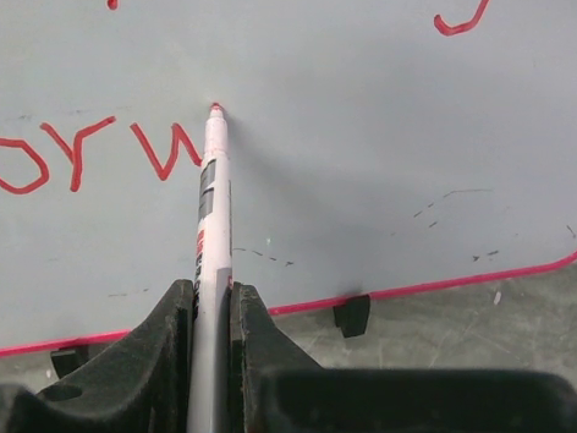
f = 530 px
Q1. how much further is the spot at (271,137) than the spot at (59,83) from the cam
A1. approx. 3.7 centimetres

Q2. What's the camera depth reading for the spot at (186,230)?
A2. approx. 23.4 centimetres

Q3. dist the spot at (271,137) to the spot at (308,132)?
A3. approx. 1.5 centimetres

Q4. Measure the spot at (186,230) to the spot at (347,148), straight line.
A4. approx. 7.9 centimetres

